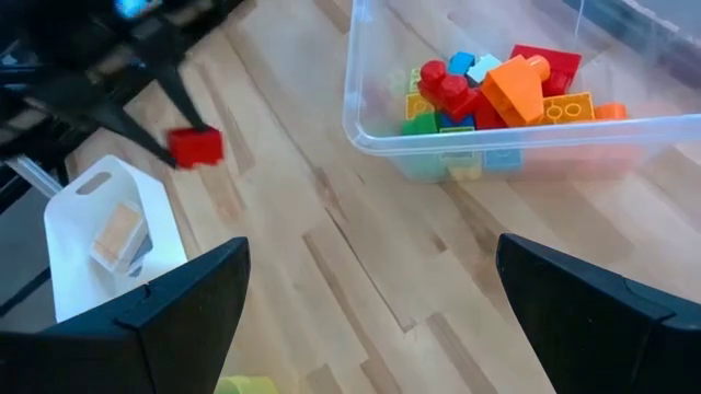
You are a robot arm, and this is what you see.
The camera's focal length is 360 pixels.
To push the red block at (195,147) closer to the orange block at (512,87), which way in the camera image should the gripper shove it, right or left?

Right

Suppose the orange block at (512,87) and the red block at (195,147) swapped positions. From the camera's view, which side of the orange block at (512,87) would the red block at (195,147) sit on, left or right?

Right

